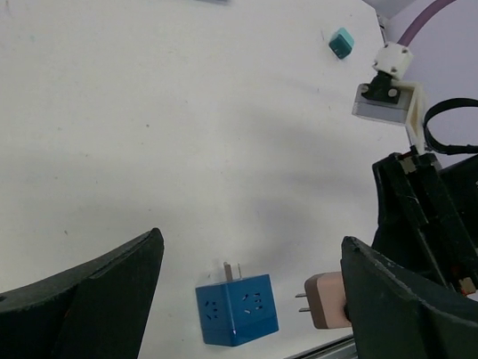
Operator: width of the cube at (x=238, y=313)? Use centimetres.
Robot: approximately 7.7 centimetres
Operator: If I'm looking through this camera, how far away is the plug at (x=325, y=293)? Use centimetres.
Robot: approximately 27.0 centimetres
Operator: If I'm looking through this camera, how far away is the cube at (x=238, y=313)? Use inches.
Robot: approximately 13.0 inches
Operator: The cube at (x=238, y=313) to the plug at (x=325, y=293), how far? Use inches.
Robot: approximately 3.9 inches
